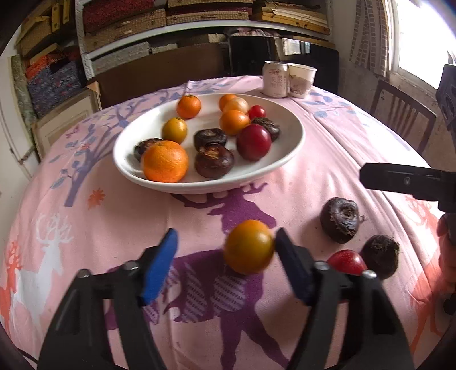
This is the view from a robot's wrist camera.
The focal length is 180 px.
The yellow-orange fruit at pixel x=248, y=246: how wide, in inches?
Side to side, the width of the yellow-orange fruit at pixel x=248, y=246 is about 1.3in.

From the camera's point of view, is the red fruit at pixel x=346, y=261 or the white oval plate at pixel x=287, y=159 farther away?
Of the white oval plate at pixel x=287, y=159 and the red fruit at pixel x=346, y=261, the one with the larger depth is the white oval plate.

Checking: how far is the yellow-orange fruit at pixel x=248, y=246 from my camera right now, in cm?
The depth of the yellow-orange fruit at pixel x=248, y=246 is 10.0cm.

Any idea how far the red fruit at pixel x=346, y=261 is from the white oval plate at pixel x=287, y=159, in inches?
Measured point to point, the red fruit at pixel x=346, y=261 and the white oval plate at pixel x=287, y=159 are 3.9in apart.

